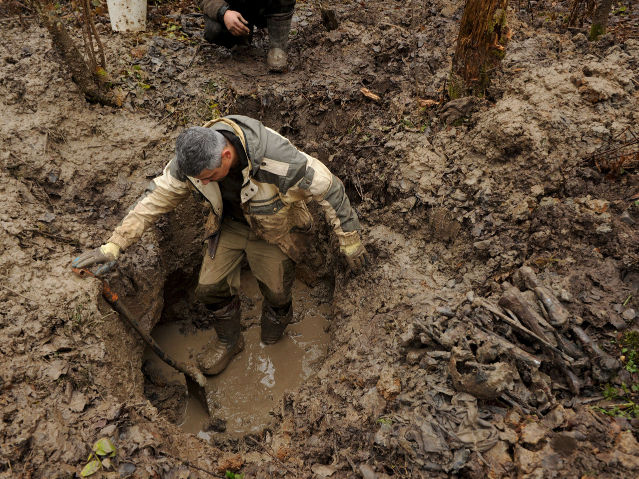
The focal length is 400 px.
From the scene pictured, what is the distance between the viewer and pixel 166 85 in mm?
4293

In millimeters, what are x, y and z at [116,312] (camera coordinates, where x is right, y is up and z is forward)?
(-1589, -570, 3105)

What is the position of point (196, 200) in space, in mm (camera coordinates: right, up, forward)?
(-951, 303, 3064)

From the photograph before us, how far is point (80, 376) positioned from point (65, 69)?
3.03m

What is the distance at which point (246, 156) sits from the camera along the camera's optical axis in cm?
279

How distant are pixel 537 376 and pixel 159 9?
5.65m

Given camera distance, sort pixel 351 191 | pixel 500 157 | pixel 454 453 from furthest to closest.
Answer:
pixel 351 191, pixel 500 157, pixel 454 453

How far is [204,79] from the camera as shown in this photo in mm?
4354

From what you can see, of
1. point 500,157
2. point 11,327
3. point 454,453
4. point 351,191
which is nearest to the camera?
point 454,453

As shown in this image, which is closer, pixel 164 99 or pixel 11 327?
pixel 11 327

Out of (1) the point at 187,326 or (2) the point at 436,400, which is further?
(1) the point at 187,326

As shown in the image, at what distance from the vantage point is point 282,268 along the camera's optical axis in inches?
145

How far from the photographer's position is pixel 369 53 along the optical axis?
465 cm

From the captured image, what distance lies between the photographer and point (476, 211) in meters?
3.20

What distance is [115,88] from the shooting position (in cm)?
416

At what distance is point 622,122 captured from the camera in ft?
9.66

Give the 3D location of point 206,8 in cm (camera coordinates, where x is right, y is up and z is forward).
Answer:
(-121, 247, 425)

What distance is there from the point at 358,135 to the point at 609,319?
2.77 m

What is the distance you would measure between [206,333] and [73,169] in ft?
6.96

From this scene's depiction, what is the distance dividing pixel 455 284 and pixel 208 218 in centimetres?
214

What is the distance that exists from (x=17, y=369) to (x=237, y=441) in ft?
5.87

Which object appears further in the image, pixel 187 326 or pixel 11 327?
pixel 187 326

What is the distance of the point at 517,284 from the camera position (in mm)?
2704
